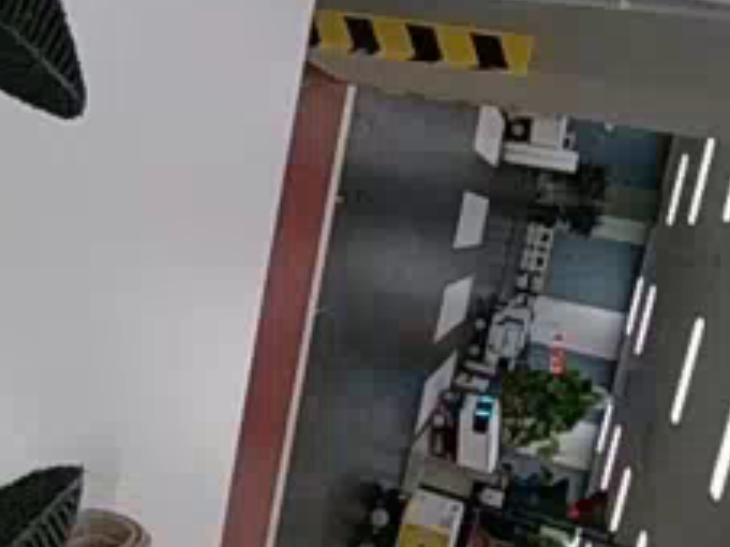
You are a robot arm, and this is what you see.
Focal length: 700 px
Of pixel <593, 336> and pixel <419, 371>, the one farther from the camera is pixel <593, 336>.
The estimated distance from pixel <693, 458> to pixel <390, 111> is 5.29 meters.
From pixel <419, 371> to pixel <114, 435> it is 6.07 meters.
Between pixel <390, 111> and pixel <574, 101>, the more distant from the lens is pixel <390, 111>.
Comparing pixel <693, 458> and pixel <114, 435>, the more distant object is pixel <693, 458>.
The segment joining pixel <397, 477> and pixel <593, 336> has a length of 8.15 meters.
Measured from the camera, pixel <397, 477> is 6.26 meters away.
